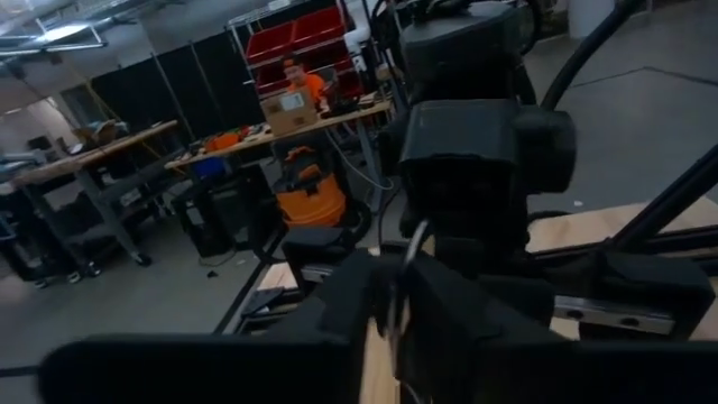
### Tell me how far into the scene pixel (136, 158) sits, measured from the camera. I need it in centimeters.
354.7

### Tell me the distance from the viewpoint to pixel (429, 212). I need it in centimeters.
16.8

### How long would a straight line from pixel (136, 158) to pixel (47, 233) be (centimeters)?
97.2

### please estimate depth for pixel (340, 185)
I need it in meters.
2.630

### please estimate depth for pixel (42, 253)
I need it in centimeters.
316.4

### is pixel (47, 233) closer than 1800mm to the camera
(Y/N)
N

